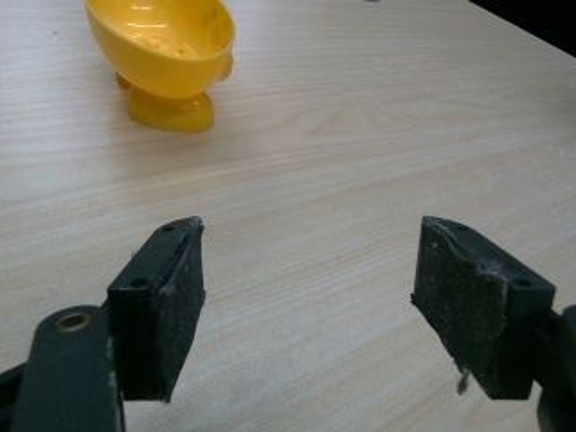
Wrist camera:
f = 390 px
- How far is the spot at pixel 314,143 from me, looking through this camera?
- 0.257 meters
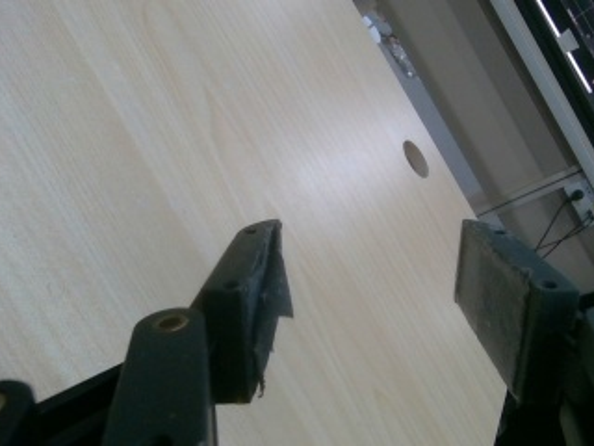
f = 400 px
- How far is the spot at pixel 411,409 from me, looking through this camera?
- 0.285 meters
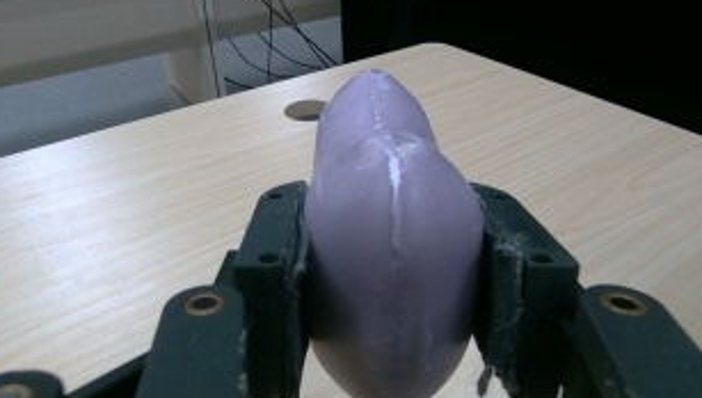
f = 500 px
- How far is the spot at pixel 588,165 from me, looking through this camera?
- 0.402 meters
